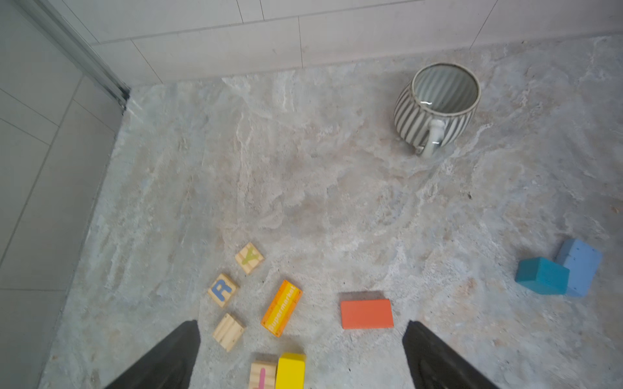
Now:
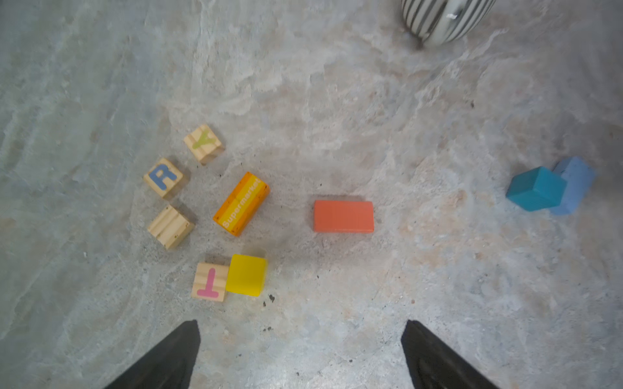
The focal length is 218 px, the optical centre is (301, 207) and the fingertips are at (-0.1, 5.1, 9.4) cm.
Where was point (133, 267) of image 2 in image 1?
[201, 367]
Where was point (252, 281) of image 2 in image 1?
[295, 381]
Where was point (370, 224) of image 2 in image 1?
[389, 320]
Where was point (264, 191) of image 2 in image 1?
[298, 296]
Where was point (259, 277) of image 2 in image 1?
[301, 378]
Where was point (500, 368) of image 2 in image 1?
out of view
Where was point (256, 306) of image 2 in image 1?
out of view
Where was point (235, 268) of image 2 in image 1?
[282, 369]
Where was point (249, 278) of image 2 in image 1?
[293, 379]
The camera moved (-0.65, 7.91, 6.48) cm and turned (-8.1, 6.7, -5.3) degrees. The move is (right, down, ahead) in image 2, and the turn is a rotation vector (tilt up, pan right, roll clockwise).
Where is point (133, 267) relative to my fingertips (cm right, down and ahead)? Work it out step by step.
Match in image 1: (201, 367)
Lens distortion: small, but non-square pixels can throw off triangulation
Estimated depth ≈ 21.6 cm
Right of the camera ≈ -16.6 cm
Down from the camera ≈ 5.5 cm
From the fingertips = (right, down, depth) − fingertips = (-16.6, 5.5, 21.6) − (-0.1, 5.1, 9.4) = (-16.5, 0.4, 12.2) cm
Between the fingers? no
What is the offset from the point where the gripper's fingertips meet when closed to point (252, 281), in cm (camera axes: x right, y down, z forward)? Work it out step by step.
Match in image 1: (295, 381)
Lens distortion: small, but non-square pixels can throw off triangulation
Estimated depth ≈ 19.0 cm
Right of the camera ≈ -4.2 cm
Down from the camera ≈ 6.0 cm
From the fingertips = (right, down, depth) − fingertips = (-4.2, 6.0, 19.0) − (-0.1, 5.1, 9.4) = (-4.1, 0.9, 9.6) cm
Between the fingers? no
